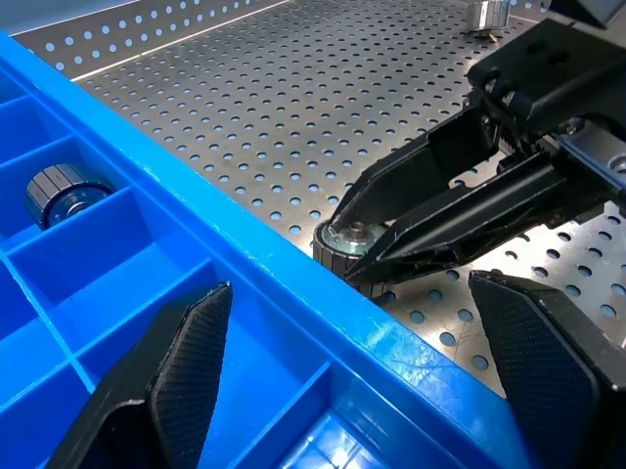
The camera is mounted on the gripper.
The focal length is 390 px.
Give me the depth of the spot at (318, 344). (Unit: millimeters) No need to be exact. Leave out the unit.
109
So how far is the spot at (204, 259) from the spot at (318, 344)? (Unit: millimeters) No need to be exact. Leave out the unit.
53
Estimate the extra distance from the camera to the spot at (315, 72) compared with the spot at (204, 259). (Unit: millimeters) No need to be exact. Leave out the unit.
182
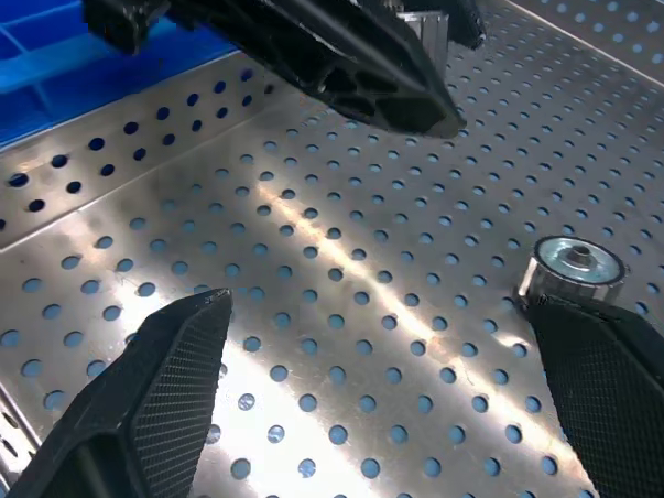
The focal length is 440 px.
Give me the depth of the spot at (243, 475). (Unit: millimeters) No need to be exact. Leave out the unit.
150
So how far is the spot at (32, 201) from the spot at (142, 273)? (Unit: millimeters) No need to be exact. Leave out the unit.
55
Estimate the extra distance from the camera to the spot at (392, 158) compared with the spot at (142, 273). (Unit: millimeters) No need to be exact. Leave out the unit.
66
